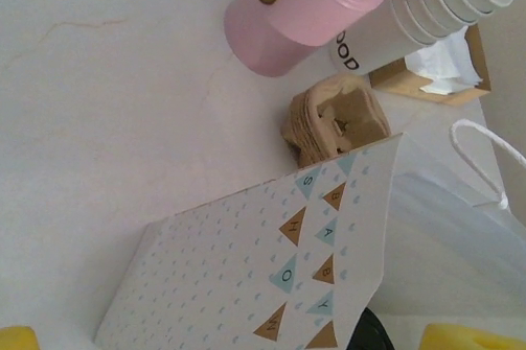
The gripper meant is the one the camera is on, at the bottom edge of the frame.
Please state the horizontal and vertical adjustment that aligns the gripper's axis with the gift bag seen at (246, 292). Right 0.8 cm; down 4.2 cm.
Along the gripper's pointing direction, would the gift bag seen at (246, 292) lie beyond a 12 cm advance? No.
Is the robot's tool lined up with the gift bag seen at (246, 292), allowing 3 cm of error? No.
